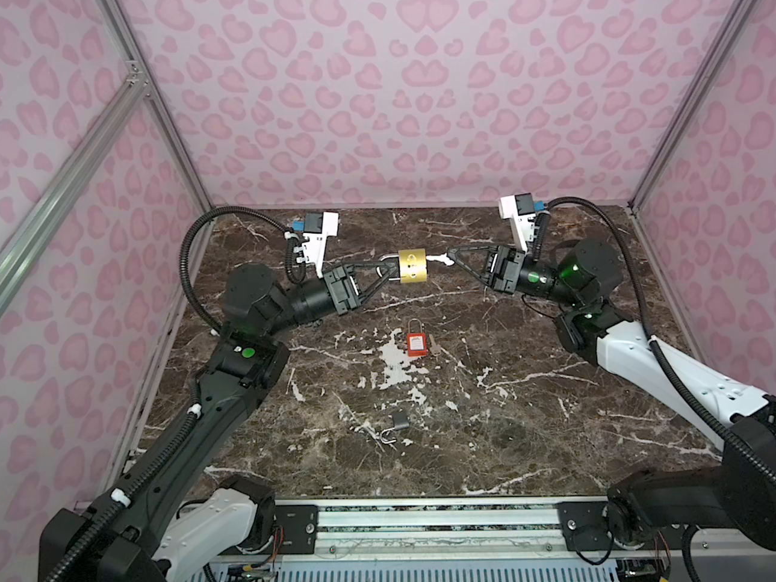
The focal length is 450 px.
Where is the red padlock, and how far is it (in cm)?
(418, 343), 94.9 cm
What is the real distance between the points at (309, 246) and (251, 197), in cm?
71.2
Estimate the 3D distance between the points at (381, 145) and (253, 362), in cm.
70.6
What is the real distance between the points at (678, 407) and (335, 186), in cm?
92.4
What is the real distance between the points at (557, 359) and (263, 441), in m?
0.610
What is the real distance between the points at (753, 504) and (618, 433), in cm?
43.9
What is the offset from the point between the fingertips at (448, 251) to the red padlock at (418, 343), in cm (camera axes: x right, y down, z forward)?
-3.3, 19.9, 27.2
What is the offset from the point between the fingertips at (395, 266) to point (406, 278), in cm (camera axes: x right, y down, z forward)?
1.5, 1.8, -0.2
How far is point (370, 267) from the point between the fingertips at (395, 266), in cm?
3.8
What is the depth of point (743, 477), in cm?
43.0
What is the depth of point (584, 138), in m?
1.108
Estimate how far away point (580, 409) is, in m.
0.879
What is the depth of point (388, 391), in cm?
90.3
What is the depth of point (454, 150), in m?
1.134
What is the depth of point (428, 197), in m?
1.249
